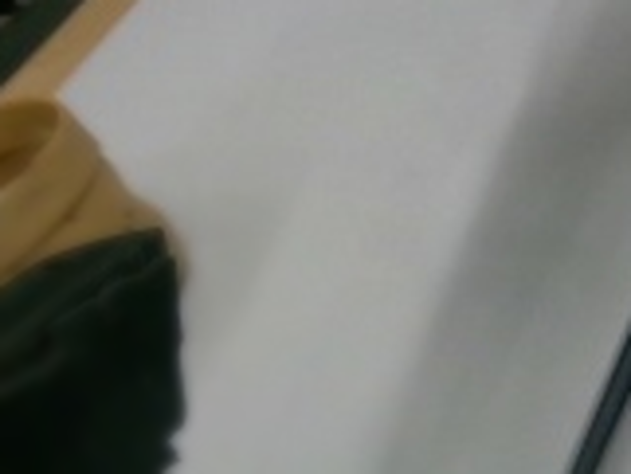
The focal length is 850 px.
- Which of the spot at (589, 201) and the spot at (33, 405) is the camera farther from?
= spot at (589, 201)
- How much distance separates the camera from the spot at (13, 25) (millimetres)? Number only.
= 2569
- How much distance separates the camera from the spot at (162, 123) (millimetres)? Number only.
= 445
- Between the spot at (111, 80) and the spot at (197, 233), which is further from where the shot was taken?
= spot at (111, 80)
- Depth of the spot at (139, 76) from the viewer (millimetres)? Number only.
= 494
